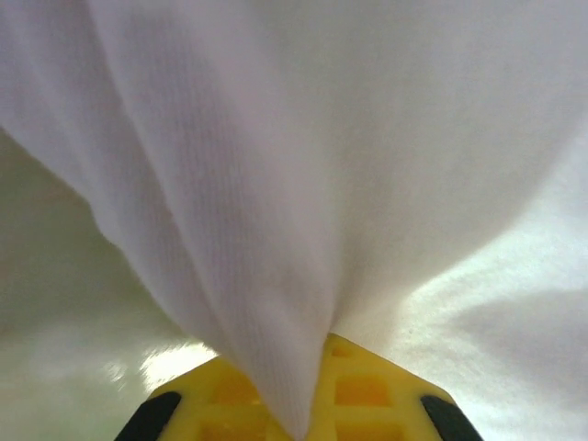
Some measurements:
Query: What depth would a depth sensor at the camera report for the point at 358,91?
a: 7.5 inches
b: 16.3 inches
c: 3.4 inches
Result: c: 3.4 inches
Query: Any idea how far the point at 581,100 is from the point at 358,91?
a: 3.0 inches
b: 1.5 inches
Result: a: 3.0 inches
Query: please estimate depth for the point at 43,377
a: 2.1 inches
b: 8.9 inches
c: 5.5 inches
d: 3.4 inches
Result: d: 3.4 inches
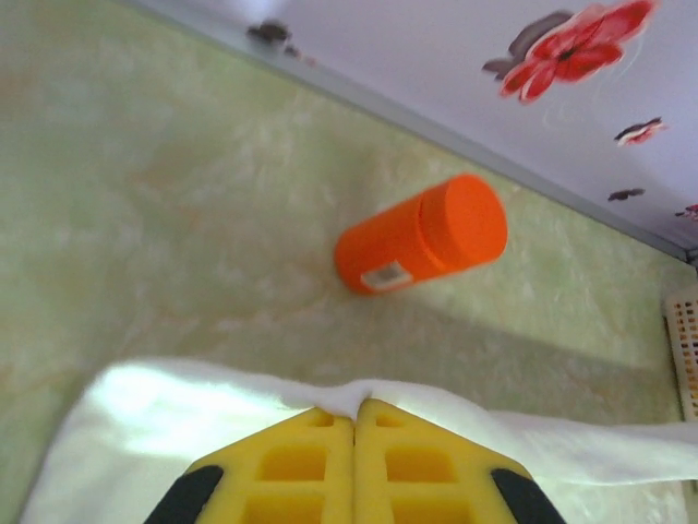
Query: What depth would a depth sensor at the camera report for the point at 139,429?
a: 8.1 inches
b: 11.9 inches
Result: a: 8.1 inches
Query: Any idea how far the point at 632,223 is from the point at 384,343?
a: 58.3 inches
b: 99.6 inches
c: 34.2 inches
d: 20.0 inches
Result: d: 20.0 inches
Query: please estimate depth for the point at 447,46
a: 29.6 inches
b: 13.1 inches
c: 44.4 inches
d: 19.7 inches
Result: b: 13.1 inches
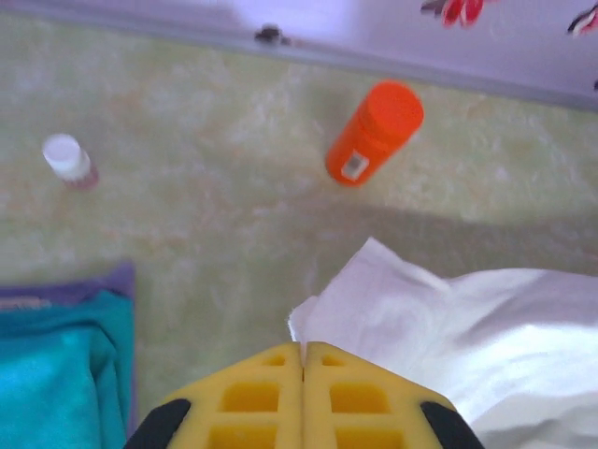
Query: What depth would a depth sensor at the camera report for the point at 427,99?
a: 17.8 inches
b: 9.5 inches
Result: a: 17.8 inches
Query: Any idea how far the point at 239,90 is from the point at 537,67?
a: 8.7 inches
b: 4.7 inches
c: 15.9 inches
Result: c: 15.9 inches
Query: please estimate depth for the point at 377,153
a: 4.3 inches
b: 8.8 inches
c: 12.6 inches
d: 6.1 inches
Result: c: 12.6 inches
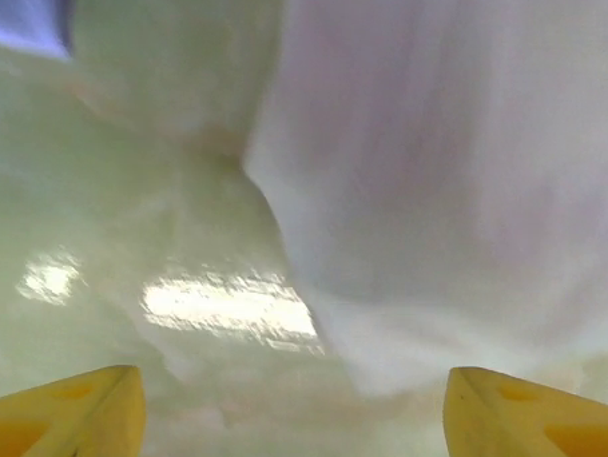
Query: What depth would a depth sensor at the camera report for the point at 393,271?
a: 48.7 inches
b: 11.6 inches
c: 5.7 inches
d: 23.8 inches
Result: c: 5.7 inches
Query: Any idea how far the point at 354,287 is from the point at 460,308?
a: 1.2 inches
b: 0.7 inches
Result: a: 1.2 inches
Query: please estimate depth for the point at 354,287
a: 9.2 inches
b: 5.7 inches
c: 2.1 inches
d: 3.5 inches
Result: b: 5.7 inches
